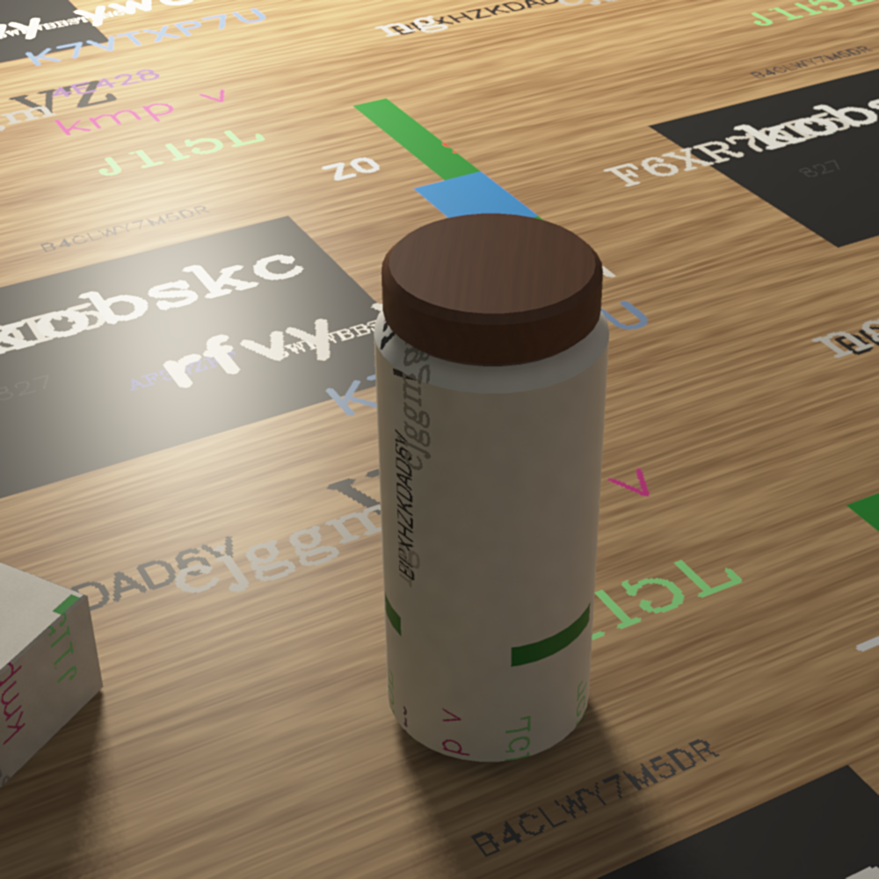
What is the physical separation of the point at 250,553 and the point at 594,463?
169 mm

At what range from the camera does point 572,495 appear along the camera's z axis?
431 mm

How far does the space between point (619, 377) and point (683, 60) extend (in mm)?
328

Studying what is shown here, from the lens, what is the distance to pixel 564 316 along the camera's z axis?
0.40 m

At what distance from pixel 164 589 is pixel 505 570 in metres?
0.16

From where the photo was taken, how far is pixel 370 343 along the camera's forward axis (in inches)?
26.58

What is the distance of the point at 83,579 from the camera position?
1.816 ft

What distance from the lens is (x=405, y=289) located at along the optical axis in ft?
1.33

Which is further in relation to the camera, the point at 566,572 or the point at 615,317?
the point at 615,317

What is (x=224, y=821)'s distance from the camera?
18.35 inches

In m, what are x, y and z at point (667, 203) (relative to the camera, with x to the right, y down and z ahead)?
(0.107, -0.110, 0.774)

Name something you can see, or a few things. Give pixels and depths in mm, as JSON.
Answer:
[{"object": "jar", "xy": [490, 480], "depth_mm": 418}]

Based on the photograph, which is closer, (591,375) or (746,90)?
(591,375)

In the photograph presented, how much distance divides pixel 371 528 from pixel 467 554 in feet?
0.48

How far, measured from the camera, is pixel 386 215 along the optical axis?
0.77m

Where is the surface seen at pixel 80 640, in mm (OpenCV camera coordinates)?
(-107, 60, 492)

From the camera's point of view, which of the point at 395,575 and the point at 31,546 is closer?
the point at 395,575

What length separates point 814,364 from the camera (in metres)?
0.66
